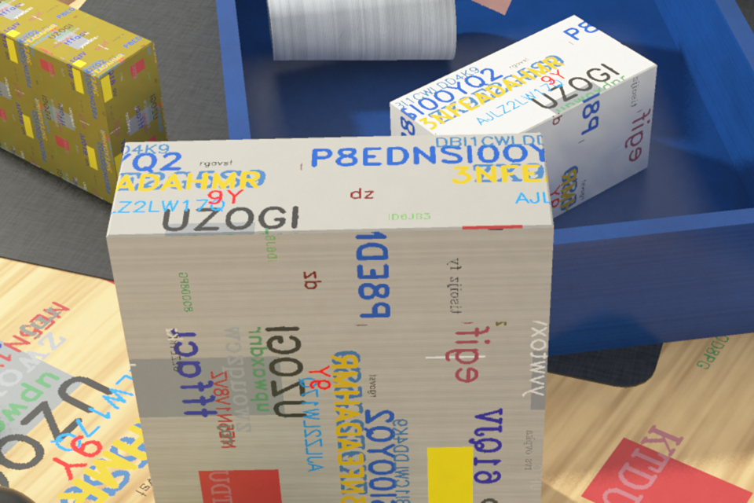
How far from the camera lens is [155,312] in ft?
2.071

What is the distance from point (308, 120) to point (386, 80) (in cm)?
6.3

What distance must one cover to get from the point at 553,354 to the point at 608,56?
18.1cm

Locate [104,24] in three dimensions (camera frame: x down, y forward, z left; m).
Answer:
(-0.128, 0.919, 0.154)

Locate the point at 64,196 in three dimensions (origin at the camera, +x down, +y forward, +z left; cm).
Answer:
(-3.2, 95.1, 18.3)

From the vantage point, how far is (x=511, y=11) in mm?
1081

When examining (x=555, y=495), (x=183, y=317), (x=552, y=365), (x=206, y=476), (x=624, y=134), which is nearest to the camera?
(x=183, y=317)

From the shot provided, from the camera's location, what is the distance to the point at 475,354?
64.5cm

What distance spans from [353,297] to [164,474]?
13.0 cm

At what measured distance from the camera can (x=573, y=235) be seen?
0.793 meters

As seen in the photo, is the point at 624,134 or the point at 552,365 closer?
the point at 552,365

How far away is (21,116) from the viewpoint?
953 millimetres

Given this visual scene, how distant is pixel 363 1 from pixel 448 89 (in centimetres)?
12.9

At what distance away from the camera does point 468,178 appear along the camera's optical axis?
2.053 ft

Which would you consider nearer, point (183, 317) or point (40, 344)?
point (183, 317)

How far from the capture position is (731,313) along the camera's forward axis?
0.834 meters

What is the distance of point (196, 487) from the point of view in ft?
2.288

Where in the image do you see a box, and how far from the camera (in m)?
(338, 316), 0.632 m
